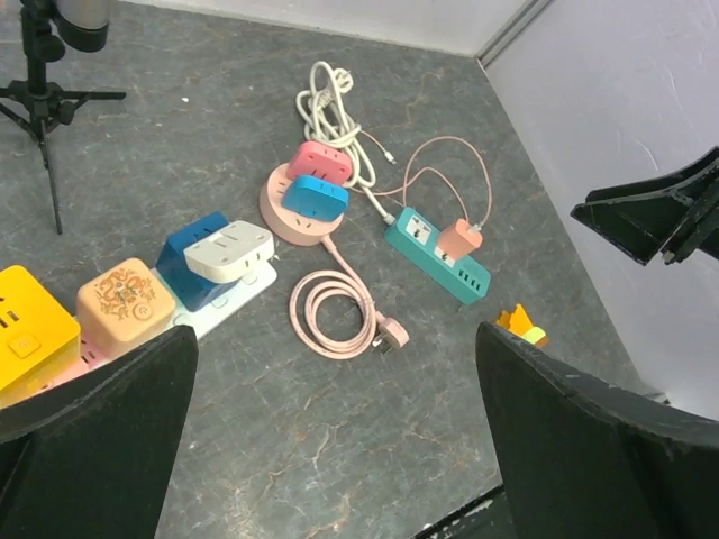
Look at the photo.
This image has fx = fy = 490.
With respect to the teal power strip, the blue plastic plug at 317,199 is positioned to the left in the frame.
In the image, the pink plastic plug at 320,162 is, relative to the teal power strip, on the left.
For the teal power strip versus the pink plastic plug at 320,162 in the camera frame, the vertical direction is down.
